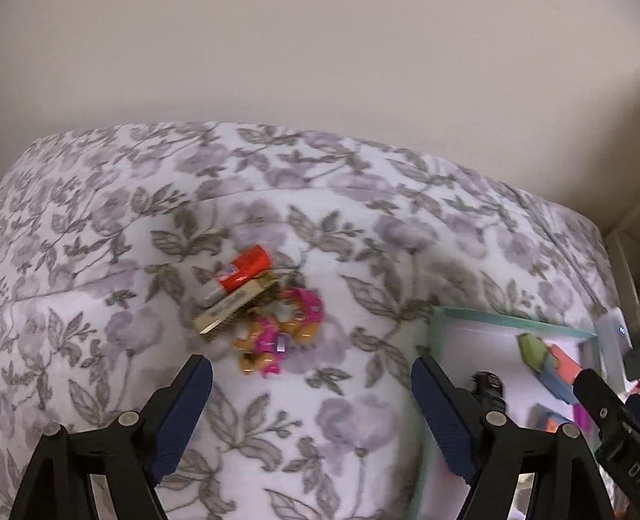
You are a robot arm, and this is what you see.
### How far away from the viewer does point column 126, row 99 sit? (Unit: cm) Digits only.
38.4

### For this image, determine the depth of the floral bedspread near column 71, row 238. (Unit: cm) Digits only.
27.6

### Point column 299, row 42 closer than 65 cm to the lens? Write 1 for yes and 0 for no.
1

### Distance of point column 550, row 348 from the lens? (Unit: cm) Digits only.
21.9

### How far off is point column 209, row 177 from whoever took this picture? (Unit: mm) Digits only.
331

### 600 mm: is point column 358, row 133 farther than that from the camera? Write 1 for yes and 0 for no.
0

